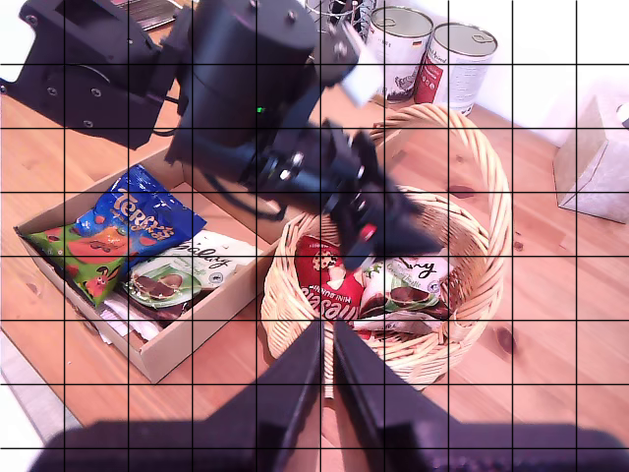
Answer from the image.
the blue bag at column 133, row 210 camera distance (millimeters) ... 485
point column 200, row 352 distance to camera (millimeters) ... 440
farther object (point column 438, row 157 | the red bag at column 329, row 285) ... point column 438, row 157
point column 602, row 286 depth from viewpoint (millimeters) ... 549
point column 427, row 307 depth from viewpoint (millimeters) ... 427
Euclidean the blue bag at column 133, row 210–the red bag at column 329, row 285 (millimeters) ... 233
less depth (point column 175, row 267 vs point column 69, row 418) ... point column 69, row 418
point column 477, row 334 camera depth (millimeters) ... 349
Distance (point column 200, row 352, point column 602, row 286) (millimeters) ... 481
